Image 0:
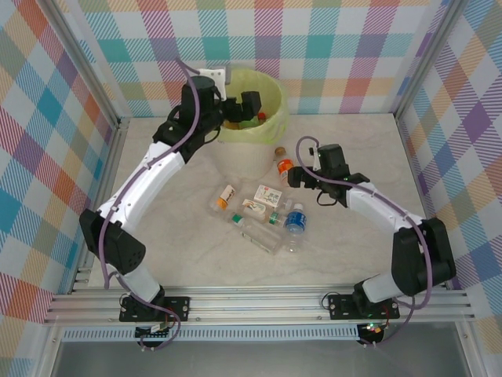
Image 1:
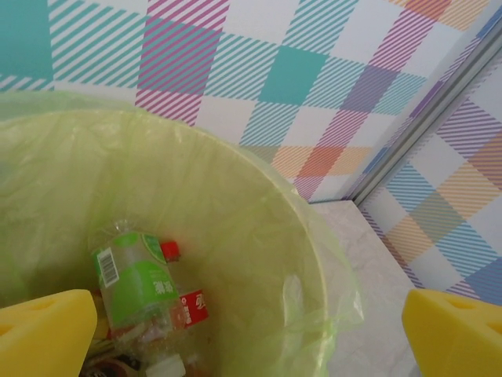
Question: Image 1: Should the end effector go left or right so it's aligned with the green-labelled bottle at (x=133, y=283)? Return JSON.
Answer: {"result": "left"}

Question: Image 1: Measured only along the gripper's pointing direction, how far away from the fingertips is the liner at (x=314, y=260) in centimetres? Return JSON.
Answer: {"result_cm": 11.1}

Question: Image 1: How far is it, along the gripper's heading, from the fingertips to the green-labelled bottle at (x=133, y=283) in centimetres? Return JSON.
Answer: {"result_cm": 14.7}

